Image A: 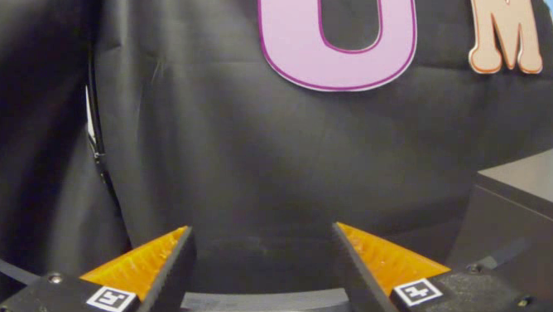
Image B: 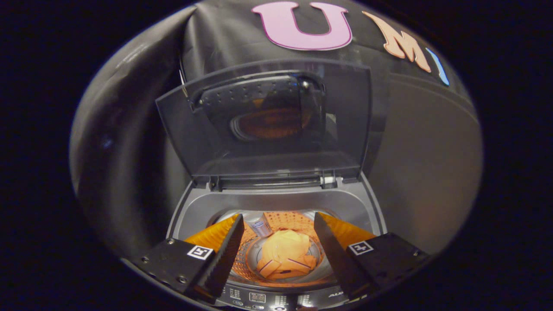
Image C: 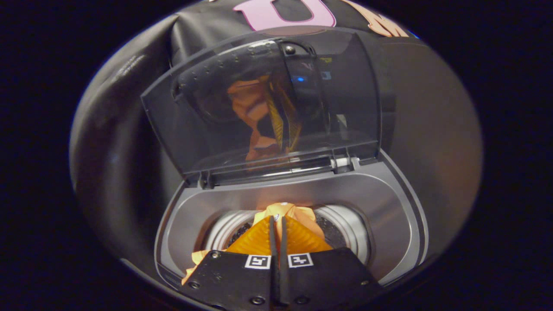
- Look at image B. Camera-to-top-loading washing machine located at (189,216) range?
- 22.6 cm
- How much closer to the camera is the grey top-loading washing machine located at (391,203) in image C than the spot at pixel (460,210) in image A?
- 25.8 cm
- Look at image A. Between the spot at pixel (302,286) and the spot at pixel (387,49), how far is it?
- 43.3 cm
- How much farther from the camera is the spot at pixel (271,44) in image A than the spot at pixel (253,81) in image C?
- 18.0 cm
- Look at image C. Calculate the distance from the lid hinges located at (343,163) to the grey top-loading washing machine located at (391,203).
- 9.1 cm
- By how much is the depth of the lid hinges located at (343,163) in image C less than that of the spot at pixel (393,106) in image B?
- 15.9 cm
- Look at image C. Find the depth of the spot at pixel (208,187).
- 21.5 cm
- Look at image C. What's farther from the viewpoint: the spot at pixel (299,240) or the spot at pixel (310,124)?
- The spot at pixel (310,124)
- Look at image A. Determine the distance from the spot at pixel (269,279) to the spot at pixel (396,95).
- 37.0 cm
